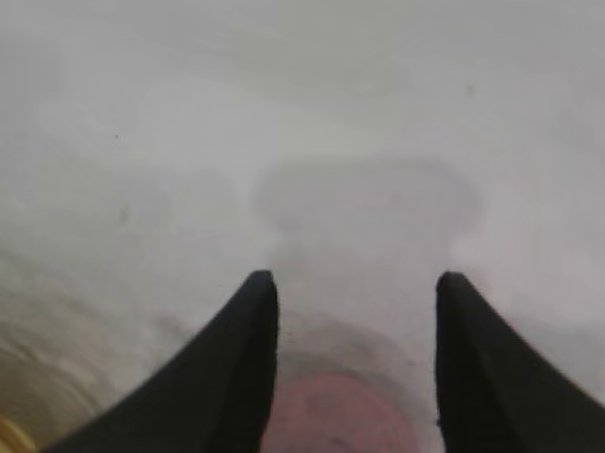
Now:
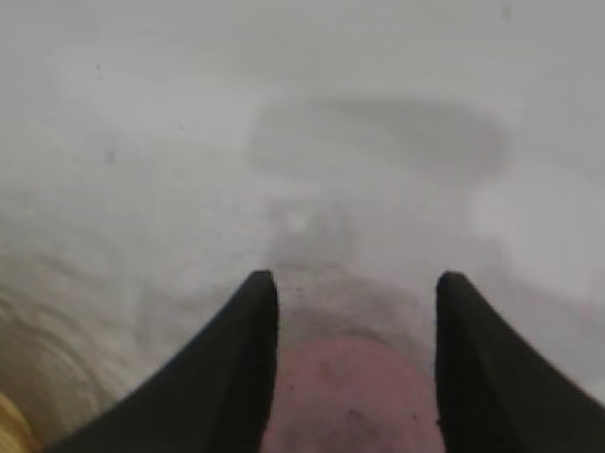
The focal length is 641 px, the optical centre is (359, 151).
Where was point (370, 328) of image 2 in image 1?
[352, 369]
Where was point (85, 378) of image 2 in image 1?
[96, 413]
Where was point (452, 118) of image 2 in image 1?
[426, 183]
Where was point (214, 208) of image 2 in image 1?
[217, 259]
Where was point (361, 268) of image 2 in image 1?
[345, 314]
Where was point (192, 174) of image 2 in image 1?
[198, 229]
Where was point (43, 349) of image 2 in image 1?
[58, 386]
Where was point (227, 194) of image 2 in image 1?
[229, 247]
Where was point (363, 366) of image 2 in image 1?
[346, 403]
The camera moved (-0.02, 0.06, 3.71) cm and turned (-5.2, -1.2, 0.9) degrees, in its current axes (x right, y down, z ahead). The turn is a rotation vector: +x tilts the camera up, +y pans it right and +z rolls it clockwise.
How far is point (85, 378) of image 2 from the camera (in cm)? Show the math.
In image 1: (96, 413)
Lens distortion: small
Corrected for the turn = (96, 413) rotated by (5.2, 1.2, -0.9) degrees = (123, 349)
Parallax in x = 123 - 85 = 38 px
Pixels from centre = 123 - 359 = -236 px
Depth = (focal length × move right - pixels from centre × move ahead) / parallax = (641 × (-0.02) - (-236) × 3.71) / 38 = (-12.82 - (-875.56)) / 38 = 862.74 / 38 = 22.7 cm
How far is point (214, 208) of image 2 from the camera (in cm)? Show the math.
In image 1: (217, 259)
Lens distortion: small
Corrected for the turn = (217, 259) rotated by (5.2, 1.2, -0.9) degrees = (234, 202)
Parallax in x = 234 - 214 = 20 px
Pixels from centre = 234 - 359 = -125 px
Depth = (focal length × move right - pixels from centre × move ahead) / parallax = (641 × (-0.02) - (-125) × 3.71) / 20 = (-12.82 - (-463.75)) / 20 = 450.93 / 20 = 22.5 cm
